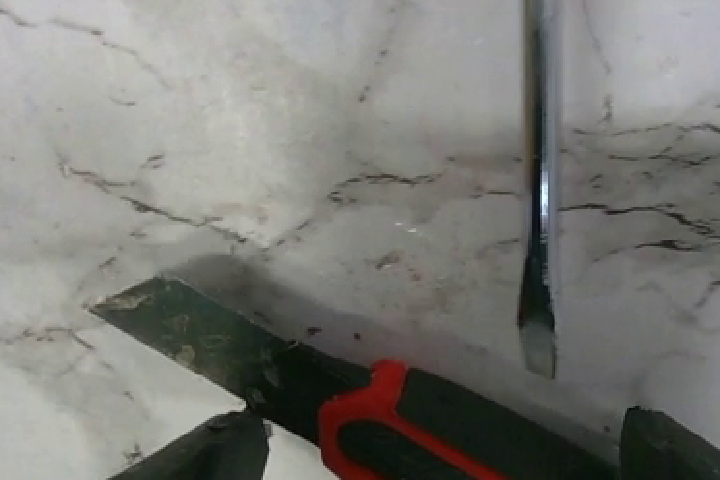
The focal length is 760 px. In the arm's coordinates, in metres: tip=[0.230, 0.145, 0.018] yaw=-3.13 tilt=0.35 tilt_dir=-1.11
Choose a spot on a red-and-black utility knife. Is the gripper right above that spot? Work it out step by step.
Red-and-black utility knife: pixel (465, 475)
Where the gripper would land: (438, 430)
Offset right in the picture ≈ 0.007 m
Offset up in the picture ≈ -0.001 m
Picture right, in the arm's axes = (cos(yaw), sin(yaw)) = (cos(-3.13), sin(-3.13)) = (-1.000, -0.012)
Picture up, in the arm's axes = (-sin(yaw), cos(yaw)) = (0.012, -1.000)
Move = offset right × picture right + offset up × picture up = 0.007 × (-1.000, -0.012) + (-0.001) × (0.012, -1.000) = (-0.007, 0.001) m
Target = tip + move = (0.230, 0.145) + (-0.007, 0.001) = (0.223, 0.146) m
Length of the move = √((-0.007)² + 0.001²) = 0.007 m
Lined up (within 0.02 m)? 0.007 < 0.02, so yes
